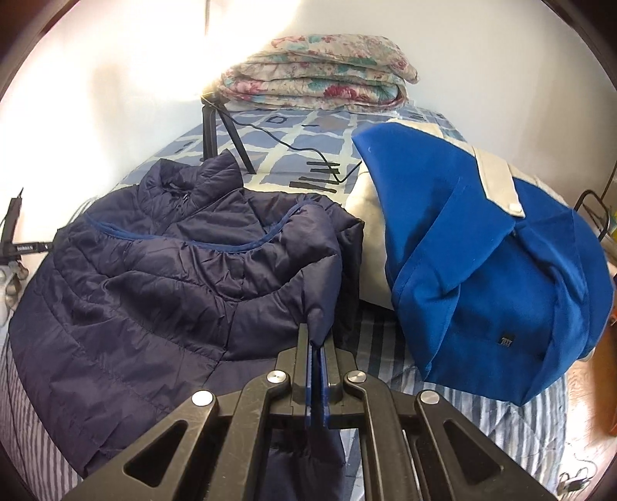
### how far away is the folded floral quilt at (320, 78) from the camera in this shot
In camera coordinates, the folded floral quilt at (320, 78) has a depth of 64.0 centimetres.

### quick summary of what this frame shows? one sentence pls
A gripper reaches over a bed with a dark navy padded jacket, a bright blue piece of fabric on the right and folded floral bedding at the back.

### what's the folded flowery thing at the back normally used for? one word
Warmth

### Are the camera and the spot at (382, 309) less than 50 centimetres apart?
Yes

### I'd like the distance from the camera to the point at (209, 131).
The z-distance from the camera to the point at (209, 131) is 31.9 centimetres.

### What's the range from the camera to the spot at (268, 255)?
The spot at (268, 255) sits 16.8 centimetres from the camera.

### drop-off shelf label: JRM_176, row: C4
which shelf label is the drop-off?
Shelf label JRM_176

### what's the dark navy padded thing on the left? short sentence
It's a quilted puffer jacket.

